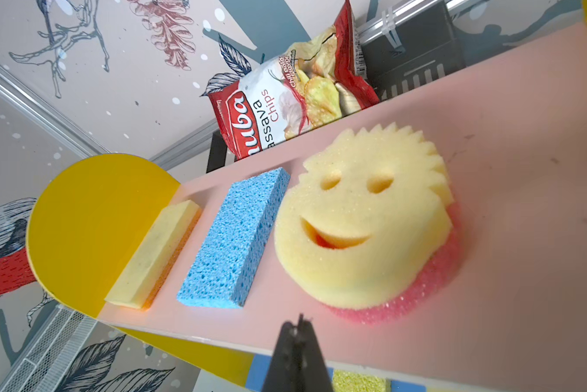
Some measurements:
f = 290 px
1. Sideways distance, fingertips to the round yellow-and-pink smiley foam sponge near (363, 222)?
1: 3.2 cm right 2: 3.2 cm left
1: 3.2 cm right
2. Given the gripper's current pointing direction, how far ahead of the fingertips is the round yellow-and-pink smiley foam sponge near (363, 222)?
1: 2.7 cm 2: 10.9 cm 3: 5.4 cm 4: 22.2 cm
3: 5.4 cm
